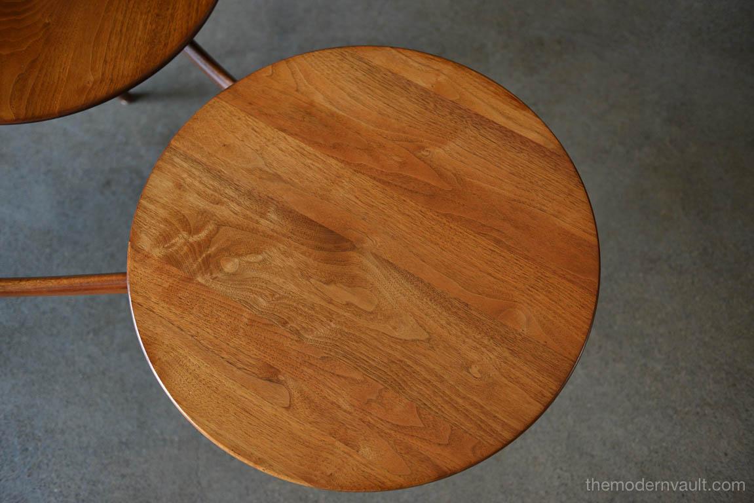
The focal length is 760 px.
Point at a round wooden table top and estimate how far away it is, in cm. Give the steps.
Location: (362, 269)
Edge pixels: (128, 280), (595, 254)
Span in pixels = sqrt((595 - 128)^2 + (280 - 254)^2) = 468 px
Actual span: about 45.5 cm
Distance = focal length * actual span / span in pixels = 760 * 45.5 / 468 = 73.9 cm
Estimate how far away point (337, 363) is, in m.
0.706
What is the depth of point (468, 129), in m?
0.785
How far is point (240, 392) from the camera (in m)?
0.697
